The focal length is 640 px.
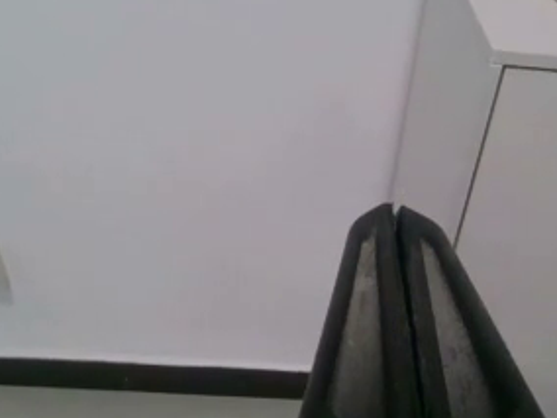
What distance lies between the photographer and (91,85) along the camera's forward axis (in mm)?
680

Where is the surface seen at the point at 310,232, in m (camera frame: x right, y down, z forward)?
(0.040, 0.030, 0.773)

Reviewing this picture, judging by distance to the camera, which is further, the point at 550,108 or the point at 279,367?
the point at 279,367

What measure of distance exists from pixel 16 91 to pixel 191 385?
478 millimetres

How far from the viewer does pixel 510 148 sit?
39.8 centimetres

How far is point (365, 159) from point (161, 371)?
0.450 meters

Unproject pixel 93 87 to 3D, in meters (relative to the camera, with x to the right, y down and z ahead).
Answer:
(-0.189, -0.124, 0.681)

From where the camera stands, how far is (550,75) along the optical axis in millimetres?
370

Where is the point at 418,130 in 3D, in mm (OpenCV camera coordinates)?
(130, -73, 587)

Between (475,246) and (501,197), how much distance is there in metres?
0.045

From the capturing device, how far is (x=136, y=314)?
2.868ft

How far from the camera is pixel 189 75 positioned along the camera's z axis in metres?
0.669

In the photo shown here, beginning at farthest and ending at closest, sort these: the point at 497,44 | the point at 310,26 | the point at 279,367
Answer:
the point at 279,367
the point at 310,26
the point at 497,44

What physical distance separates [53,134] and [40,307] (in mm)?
274

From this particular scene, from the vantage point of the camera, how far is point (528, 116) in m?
0.385

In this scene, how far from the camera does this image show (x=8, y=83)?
684 millimetres

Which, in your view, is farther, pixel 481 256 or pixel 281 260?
pixel 281 260

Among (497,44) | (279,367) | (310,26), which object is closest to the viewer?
(497,44)

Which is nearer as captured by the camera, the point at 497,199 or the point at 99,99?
the point at 497,199

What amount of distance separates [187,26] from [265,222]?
24.4cm

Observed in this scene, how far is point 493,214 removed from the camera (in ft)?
1.413

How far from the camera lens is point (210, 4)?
628 millimetres

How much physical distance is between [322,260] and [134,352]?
0.321 metres
